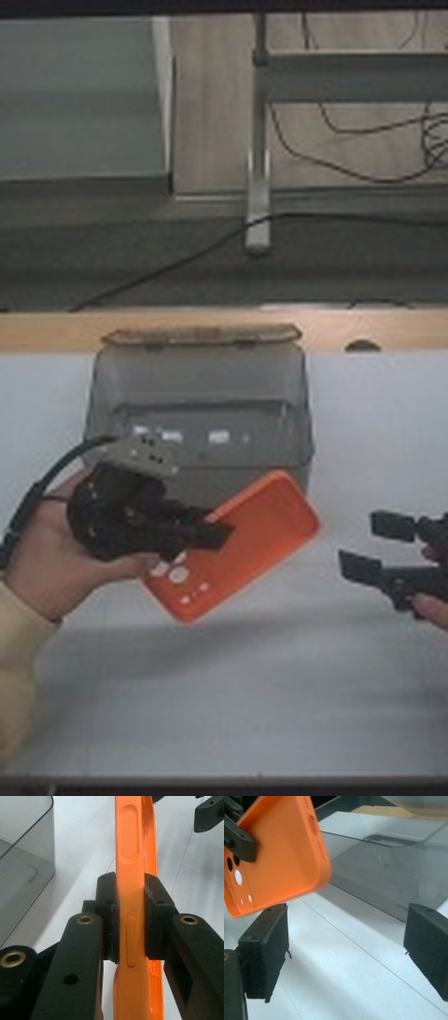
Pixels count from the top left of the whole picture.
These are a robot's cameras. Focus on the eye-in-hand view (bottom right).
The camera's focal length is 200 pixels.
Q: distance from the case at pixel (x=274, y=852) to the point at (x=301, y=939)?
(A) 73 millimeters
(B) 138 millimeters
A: B
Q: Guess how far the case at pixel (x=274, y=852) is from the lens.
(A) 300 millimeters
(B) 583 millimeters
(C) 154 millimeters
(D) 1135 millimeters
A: C
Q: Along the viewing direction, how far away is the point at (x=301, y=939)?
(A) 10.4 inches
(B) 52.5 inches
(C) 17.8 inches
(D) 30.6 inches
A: A
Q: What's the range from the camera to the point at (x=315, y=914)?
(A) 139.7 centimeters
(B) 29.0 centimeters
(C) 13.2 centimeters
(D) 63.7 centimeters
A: B
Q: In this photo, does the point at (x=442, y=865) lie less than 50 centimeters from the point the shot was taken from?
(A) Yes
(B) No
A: A
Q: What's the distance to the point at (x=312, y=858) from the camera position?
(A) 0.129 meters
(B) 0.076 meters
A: A
